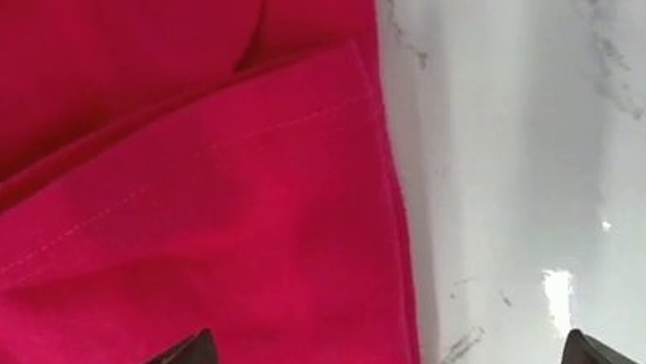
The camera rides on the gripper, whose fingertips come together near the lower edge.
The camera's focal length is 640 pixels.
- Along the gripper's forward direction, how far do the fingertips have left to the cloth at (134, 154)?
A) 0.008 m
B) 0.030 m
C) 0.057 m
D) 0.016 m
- C) 0.057 m
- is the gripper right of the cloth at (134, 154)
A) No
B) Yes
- B) Yes
